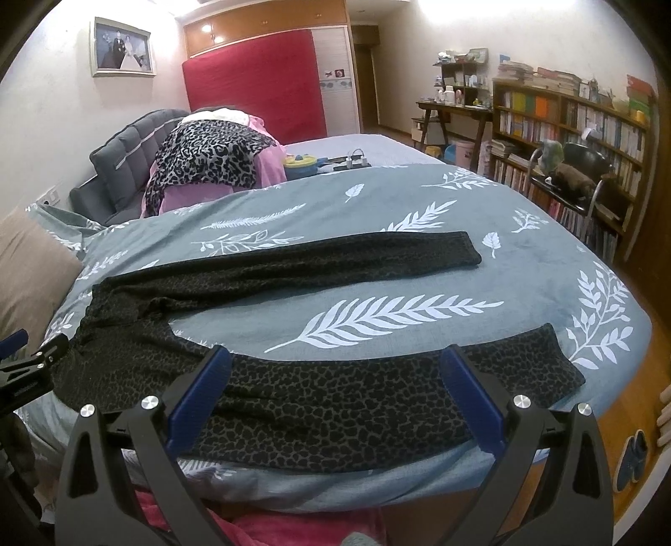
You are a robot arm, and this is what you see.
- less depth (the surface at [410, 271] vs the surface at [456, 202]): The surface at [410, 271].
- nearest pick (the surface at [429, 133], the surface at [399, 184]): The surface at [399, 184].
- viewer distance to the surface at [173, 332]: 15.3 inches.
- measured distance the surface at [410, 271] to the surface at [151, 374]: 18.2 inches.
